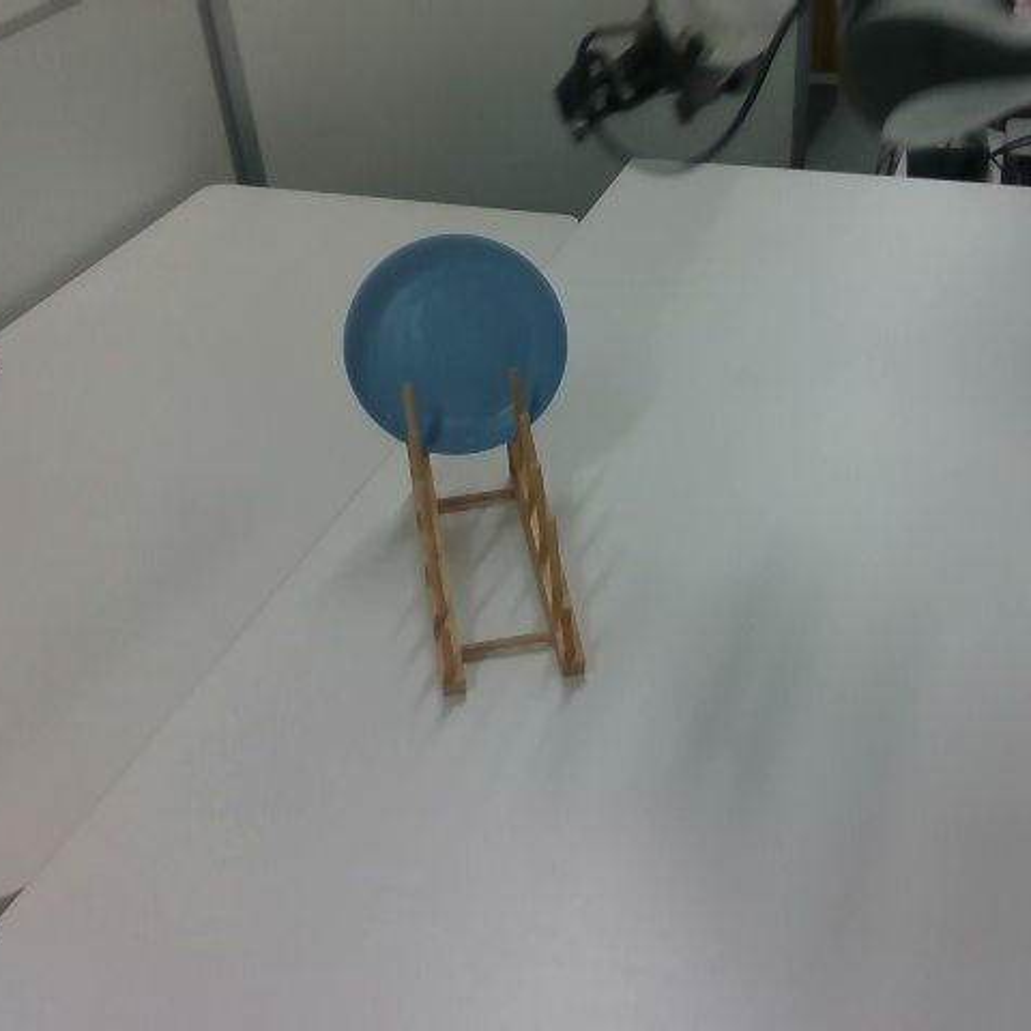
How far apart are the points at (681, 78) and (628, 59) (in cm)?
5.4
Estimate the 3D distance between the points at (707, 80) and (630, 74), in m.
0.060
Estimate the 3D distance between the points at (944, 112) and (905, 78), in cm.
3.1
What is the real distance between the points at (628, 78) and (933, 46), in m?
0.247
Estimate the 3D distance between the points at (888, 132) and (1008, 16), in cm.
8.9
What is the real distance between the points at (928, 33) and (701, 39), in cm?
15.5
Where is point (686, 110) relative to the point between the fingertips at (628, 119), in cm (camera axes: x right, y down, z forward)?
4.6, -0.7, 0.0
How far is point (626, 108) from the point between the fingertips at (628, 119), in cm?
7.5
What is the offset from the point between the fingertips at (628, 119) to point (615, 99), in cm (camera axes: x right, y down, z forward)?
-1.4, 0.9, -7.5
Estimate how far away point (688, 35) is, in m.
0.841
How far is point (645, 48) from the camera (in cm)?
89.6
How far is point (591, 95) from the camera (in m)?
0.924
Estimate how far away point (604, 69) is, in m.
0.913
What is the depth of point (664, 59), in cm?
88.4
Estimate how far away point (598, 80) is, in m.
0.912
